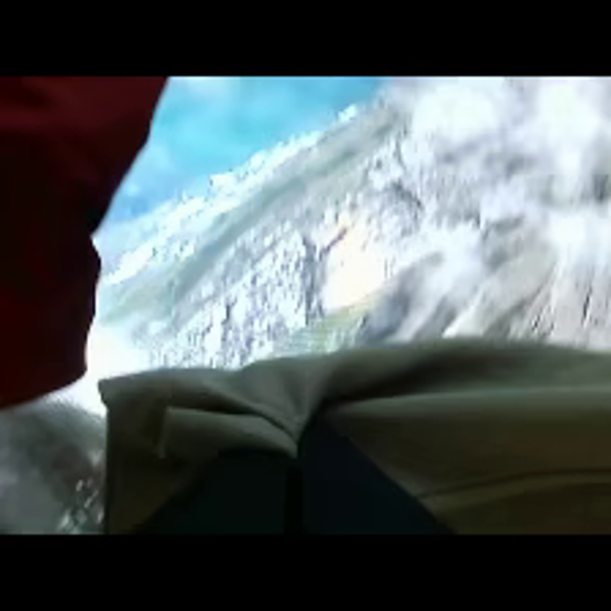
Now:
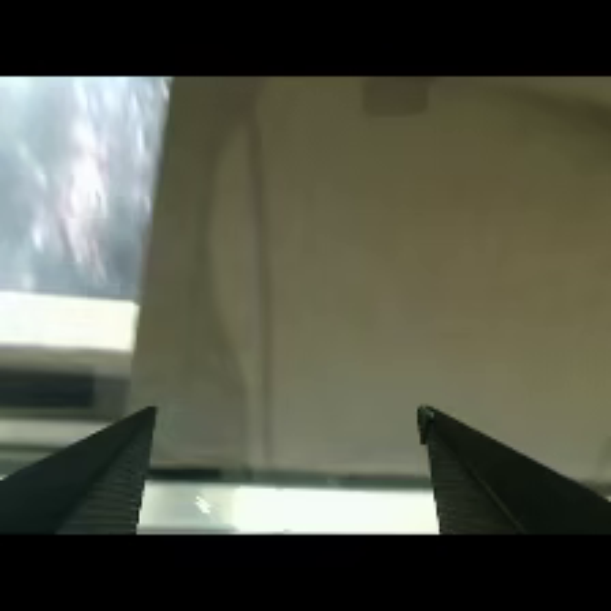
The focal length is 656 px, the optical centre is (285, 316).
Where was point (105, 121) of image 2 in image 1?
out of view
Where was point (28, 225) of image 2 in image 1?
out of view
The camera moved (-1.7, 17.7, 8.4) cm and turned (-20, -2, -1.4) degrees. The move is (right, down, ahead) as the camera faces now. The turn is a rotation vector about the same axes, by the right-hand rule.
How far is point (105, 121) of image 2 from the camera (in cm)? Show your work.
Match in image 1: out of view, so can't triangulate
Depth ≈ 25.5 cm
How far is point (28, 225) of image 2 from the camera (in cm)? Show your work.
Match in image 1: out of view, so can't triangulate
Depth ≈ 26.8 cm
